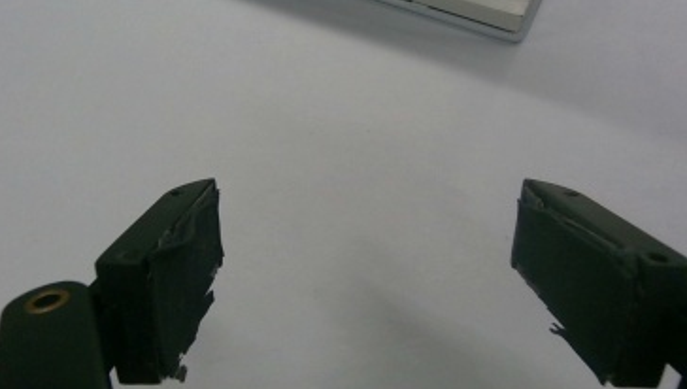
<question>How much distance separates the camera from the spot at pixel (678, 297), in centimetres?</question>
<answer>Approximately 6.5 cm.</answer>
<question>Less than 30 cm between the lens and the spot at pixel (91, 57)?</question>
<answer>Yes.</answer>
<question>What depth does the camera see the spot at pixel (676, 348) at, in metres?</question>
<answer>Approximately 0.066 m.</answer>
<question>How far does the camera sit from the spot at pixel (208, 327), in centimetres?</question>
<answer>Approximately 13.9 cm.</answer>
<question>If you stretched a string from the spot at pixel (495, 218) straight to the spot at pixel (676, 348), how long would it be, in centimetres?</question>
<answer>Approximately 10.1 cm.</answer>
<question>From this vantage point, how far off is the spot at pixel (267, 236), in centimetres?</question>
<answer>Approximately 15.8 cm.</answer>
